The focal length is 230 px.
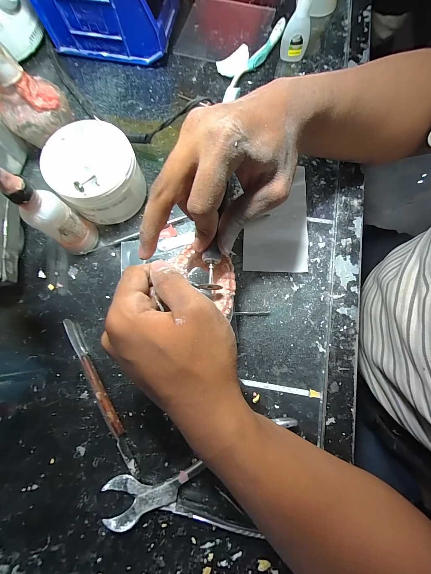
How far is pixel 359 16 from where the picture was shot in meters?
0.36

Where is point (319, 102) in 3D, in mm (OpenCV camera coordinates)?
(83, -149, 189)

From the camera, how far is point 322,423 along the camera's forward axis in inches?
9.47

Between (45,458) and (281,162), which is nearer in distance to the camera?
(281,162)

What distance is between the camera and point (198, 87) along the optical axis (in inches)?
13.24

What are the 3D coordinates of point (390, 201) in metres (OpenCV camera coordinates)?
(0.798, -0.392, 1.072)

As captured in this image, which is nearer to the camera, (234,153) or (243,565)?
(234,153)

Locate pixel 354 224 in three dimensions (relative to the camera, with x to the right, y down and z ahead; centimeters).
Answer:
(17.1, -7.6, 28.8)

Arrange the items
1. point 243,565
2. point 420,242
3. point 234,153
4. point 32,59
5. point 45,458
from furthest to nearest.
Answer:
1. point 32,59
2. point 420,242
3. point 45,458
4. point 243,565
5. point 234,153

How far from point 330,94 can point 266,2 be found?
35.1 cm

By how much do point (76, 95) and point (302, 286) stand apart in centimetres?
39.6

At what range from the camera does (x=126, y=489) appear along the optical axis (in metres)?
0.22

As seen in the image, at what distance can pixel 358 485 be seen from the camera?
0.18 m

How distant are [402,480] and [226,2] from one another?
2.685 ft

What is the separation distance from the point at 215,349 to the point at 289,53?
429 mm

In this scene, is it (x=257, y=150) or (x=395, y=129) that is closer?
(x=257, y=150)

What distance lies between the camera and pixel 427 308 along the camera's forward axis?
24.7 cm

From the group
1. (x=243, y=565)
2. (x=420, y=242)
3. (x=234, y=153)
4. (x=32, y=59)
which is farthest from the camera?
(x=32, y=59)

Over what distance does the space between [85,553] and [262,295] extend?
0.980ft

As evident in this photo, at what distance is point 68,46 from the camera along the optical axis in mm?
339

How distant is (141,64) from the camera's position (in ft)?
1.12

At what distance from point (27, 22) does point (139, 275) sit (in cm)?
44.1

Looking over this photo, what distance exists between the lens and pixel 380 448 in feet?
1.29
